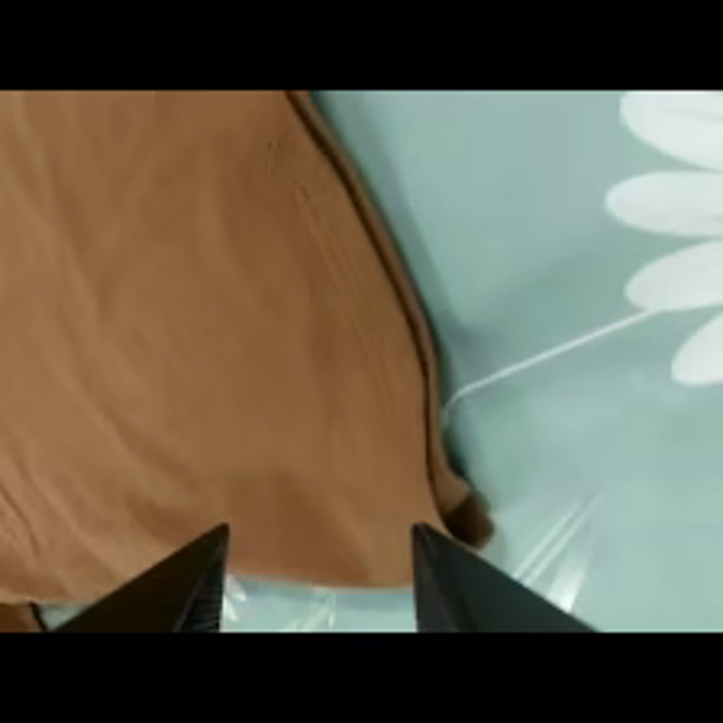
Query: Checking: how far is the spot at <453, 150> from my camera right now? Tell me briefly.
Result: Maybe 19.6 cm.
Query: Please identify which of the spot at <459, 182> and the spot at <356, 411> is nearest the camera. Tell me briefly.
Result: Going with the spot at <459, 182>.
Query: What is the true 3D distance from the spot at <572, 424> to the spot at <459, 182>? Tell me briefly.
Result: Around 7.3 cm, point to point.
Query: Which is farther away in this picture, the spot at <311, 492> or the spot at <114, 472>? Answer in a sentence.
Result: The spot at <114, 472> is the farther one.
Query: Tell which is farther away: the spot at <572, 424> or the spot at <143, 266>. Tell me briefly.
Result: The spot at <143, 266>, I'd say.
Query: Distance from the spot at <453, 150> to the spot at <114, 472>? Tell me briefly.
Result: Somewhere around 24.9 cm.
